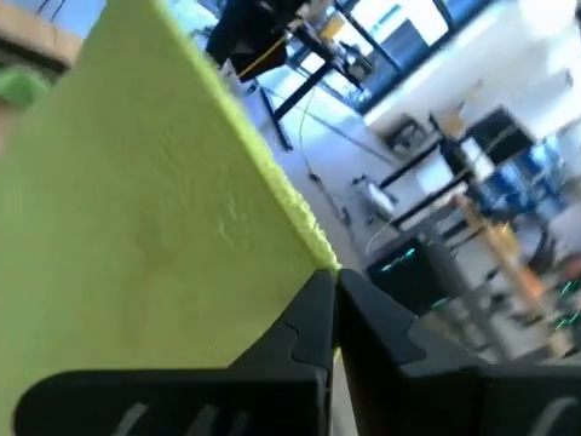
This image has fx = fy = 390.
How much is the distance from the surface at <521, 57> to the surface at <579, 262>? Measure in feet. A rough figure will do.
7 feet.
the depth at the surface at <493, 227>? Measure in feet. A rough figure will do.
10 feet.
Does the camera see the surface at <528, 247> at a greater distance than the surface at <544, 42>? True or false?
False.
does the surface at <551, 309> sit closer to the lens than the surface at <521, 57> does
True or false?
True.
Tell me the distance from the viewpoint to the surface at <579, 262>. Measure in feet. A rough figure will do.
10 feet.
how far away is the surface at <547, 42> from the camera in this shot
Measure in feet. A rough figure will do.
12 feet.
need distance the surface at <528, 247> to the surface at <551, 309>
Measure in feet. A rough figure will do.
2 feet.
